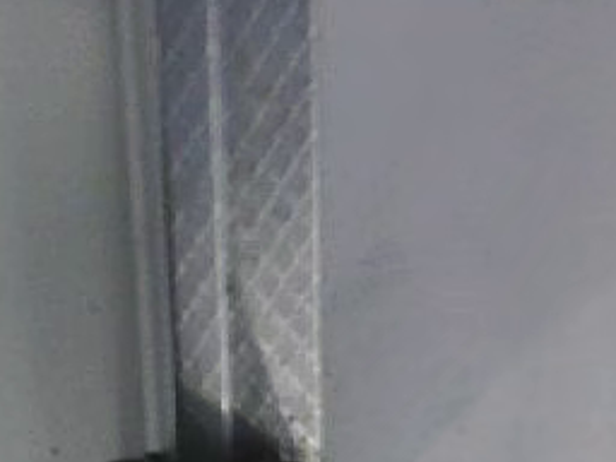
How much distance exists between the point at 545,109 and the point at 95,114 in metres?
0.04

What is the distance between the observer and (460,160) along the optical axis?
0.11 meters

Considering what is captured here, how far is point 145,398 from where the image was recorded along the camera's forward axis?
0.365 feet

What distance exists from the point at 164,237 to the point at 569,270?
0.04 metres

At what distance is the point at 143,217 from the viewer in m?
0.10

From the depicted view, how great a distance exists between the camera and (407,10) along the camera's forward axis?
0.345 ft

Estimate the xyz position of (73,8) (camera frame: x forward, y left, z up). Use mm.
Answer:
(99, 20, 19)

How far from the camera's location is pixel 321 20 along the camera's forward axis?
0.10 m

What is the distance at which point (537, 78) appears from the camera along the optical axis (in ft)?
0.37

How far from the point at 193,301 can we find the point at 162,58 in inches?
0.86

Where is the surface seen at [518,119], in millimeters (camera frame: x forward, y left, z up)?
(112, -19, 10)

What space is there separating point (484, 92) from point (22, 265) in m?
0.04

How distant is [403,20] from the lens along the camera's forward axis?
0.346 ft

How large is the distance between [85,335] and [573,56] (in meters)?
0.05

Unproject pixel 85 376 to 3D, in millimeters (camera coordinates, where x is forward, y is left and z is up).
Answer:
(110, 21, -14)

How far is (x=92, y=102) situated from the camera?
0.10 metres

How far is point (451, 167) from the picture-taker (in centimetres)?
11.2
